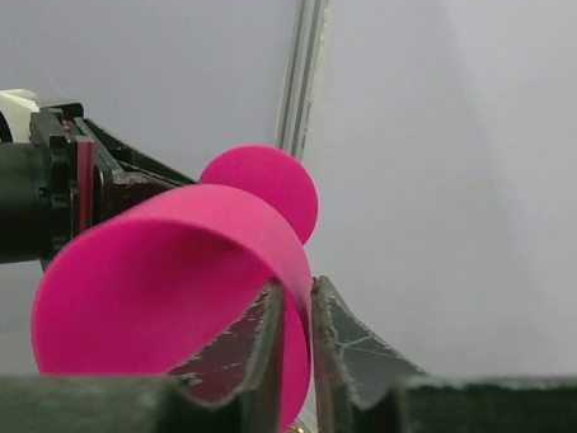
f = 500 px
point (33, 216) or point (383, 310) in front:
point (33, 216)
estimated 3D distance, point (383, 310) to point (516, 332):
18.6 centimeters
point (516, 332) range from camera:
47.7 centimeters
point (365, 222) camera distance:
65.8 centimeters
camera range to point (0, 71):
54.5 centimeters
